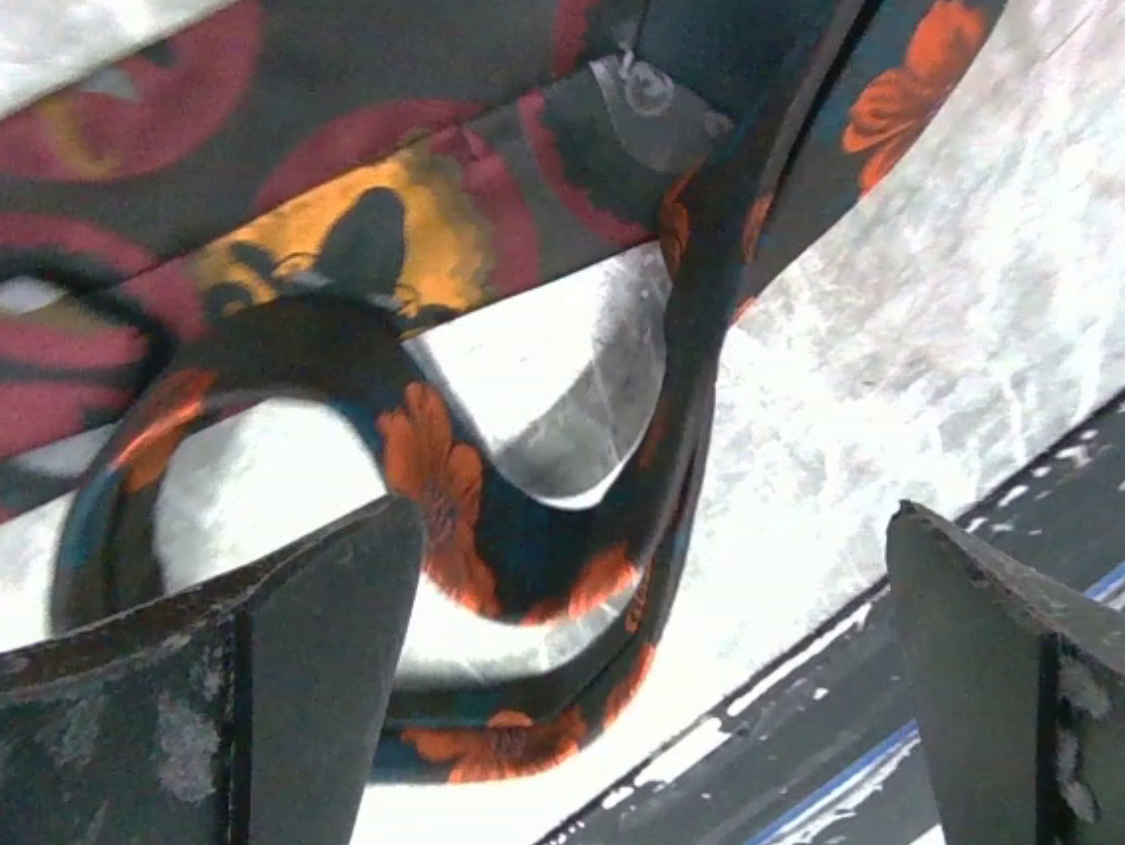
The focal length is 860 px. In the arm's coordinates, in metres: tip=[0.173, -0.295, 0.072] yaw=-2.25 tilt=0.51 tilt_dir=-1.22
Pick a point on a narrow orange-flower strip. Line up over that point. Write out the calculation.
Narrow orange-flower strip: pixel (901, 100)
Where the gripper would land: (587, 369)
Error right in the image ~ 0.061 m
Error up in the image ~ 0.062 m
Image right, in the arm's axes = (cos(yaw), sin(yaw)) = (cos(-2.25), sin(-2.25)) = (-0.628, -0.778)
Image up, in the arm's axes = (-sin(yaw), cos(yaw)) = (0.778, -0.628)
Move = error right * image right + error up * image up = 0.061 * (-0.628, -0.778) + 0.062 * (0.778, -0.628) = (0.010, -0.086) m
Target = tip + move = (0.173, -0.295) + (0.010, -0.086) = (0.183, -0.381) m
Distance to move = sqrt(0.010**2 + (-0.086)**2) = 0.087 m
Already lined up (within 0.02 m)? 0.087 >= 0.02, so no
